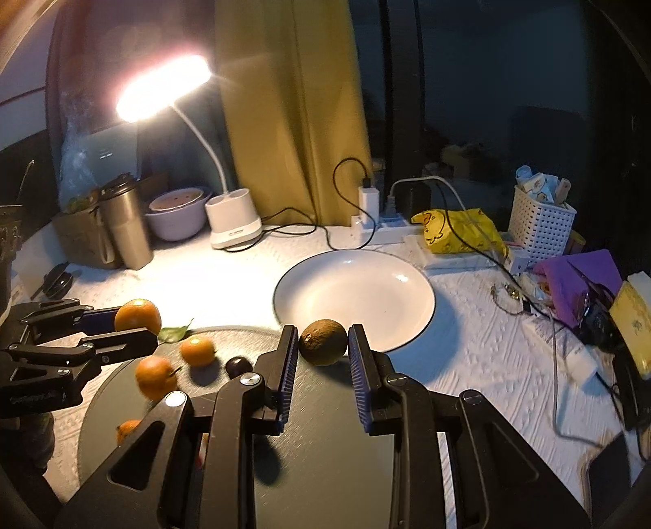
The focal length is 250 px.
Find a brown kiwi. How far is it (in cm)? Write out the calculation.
Pixel: (323, 342)
Endpoints: (323, 319), (323, 366)
Span in pixels = 366 - 319 = 47 px
Actual span ≈ 2.3 cm
Depth = focal length * actual span / span in pixels = 250 * 2.3 / 47 = 12.2 cm
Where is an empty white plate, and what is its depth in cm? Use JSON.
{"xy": [354, 297], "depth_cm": 29.7}
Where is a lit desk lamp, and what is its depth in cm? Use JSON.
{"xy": [234, 219], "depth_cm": 45.0}
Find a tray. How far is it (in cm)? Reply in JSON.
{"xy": [325, 447], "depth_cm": 15.4}
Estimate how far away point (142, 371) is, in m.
0.17
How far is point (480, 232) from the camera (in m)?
0.31
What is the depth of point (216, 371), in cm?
21.5
